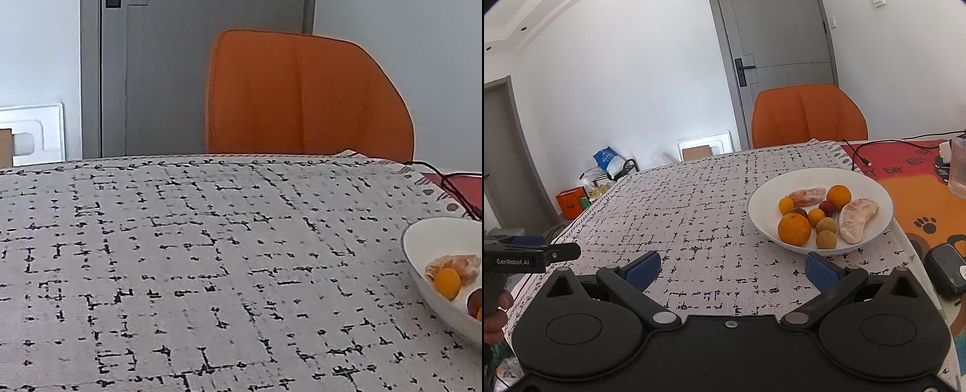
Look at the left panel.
Question: Check: the bowl near <424, 246> nearer than 40 in to camera?
Answer: yes

Question: Estimate how far from the lens the surface at <98, 141> is. Use inches. Digits only.
Answer: 69.7

Question: How far does the surface at <277, 49> lie from the point of view of this shot, in inches? Digits only.
Answer: 37.3

